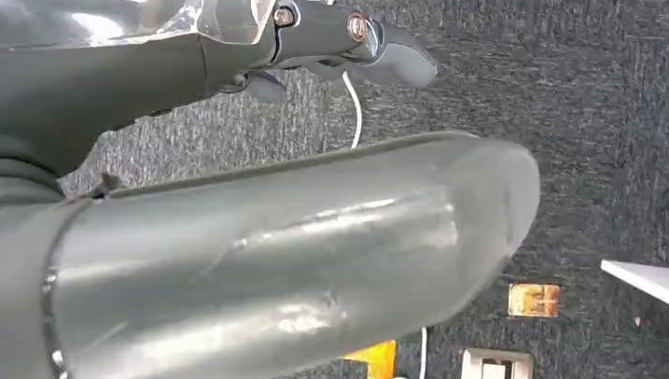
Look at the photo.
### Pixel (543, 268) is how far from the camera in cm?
~68.4 centimeters

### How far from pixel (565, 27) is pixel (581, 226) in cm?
~34.7 centimeters

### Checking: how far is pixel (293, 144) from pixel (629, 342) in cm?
~66.9 centimeters

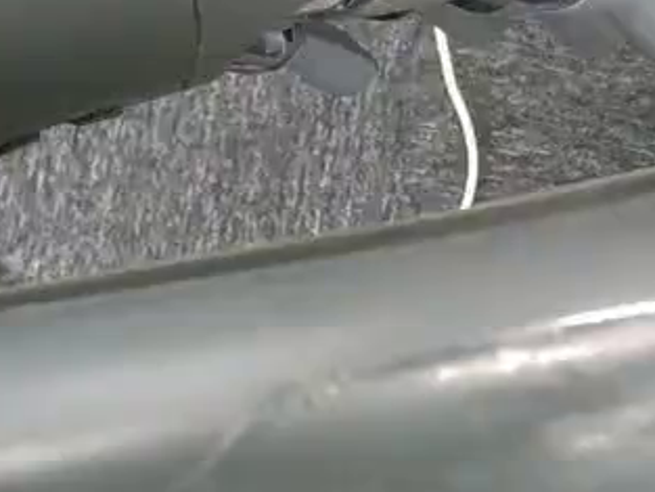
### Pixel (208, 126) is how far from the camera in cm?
~73.5 centimeters

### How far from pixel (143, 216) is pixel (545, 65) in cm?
~33.9 centimeters

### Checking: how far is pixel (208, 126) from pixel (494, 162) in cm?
~22.7 centimeters

